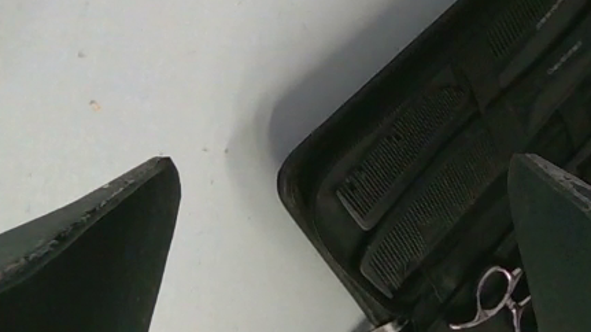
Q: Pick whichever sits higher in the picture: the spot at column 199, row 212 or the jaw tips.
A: the jaw tips
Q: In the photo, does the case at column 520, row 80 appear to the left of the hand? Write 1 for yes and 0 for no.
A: 0
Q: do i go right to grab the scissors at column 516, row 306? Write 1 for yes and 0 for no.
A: 1
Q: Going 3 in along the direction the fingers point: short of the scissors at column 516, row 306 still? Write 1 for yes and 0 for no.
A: 0
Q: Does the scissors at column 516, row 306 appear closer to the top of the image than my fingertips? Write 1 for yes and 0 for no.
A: 0
